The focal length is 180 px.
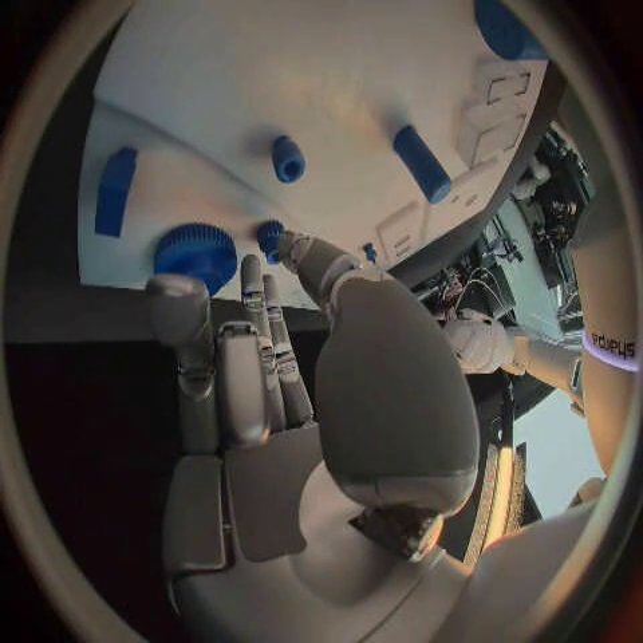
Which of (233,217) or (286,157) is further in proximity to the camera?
(233,217)

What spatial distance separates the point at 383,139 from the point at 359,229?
9.7cm

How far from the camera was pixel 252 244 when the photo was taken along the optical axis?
136 mm

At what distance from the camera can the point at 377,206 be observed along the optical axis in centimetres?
14.9

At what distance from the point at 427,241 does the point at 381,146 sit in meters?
0.257

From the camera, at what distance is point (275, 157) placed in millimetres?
66

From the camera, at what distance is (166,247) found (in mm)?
87

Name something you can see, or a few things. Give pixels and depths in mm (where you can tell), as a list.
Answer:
- blue bar (117, 192)
- blue gear (196, 256): 103 mm
- small blue peg (271, 237): 121 mm

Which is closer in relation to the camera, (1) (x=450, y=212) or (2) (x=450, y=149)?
(2) (x=450, y=149)

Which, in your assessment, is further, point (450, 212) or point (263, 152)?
point (450, 212)

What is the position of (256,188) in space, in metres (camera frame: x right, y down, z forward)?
(-0.033, -0.059, 0.087)

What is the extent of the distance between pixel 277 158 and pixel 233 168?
24mm

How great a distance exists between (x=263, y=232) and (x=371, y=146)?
8.7 centimetres

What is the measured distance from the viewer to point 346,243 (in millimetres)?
194

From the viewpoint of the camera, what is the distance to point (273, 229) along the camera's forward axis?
4.87 inches

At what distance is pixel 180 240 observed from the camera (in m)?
0.088

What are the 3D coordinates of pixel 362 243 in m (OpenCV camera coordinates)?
(0.056, -0.076, 0.209)

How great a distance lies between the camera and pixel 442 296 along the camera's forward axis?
1.336 meters
